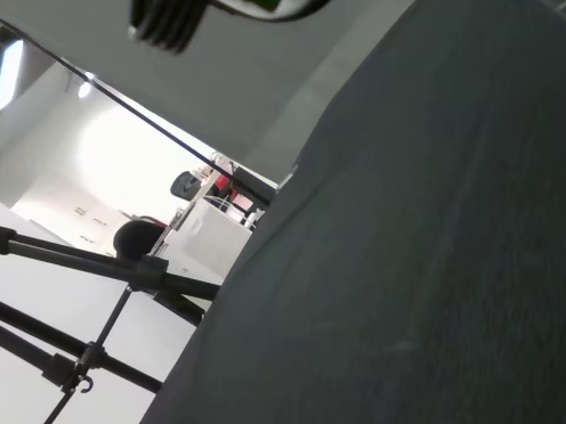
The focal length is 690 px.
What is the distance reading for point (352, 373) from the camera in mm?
255

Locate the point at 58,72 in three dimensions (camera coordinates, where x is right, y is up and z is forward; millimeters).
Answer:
(-2127, 1330, 6654)

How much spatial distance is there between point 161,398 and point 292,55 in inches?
54.30

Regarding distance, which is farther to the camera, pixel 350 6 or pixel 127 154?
pixel 127 154

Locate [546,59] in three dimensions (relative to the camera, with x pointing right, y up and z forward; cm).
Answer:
(10.5, 6.1, 28.1)

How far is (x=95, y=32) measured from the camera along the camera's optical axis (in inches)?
78.50

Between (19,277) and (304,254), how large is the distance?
2.039m

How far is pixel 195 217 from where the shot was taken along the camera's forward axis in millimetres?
2568

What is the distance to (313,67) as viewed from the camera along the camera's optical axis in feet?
6.165

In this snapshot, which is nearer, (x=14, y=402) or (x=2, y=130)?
(x=14, y=402)

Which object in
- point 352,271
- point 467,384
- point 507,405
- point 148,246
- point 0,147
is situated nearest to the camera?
point 507,405

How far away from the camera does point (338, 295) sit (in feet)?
1.094

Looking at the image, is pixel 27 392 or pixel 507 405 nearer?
pixel 507 405

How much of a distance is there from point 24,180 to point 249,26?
16.890 ft

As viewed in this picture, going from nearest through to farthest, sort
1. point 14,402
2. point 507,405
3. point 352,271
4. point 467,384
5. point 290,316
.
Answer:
1. point 507,405
2. point 467,384
3. point 352,271
4. point 290,316
5. point 14,402

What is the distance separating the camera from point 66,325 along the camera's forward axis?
7.516ft

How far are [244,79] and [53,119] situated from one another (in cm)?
506.4

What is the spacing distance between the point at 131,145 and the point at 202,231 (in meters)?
4.300

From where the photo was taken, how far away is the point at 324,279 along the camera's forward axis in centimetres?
37.4

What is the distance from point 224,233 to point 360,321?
90.84 inches

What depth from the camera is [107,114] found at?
6.672 meters

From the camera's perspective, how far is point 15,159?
645.0 centimetres

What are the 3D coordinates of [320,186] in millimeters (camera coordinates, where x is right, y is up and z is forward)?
(31, 21, 578)
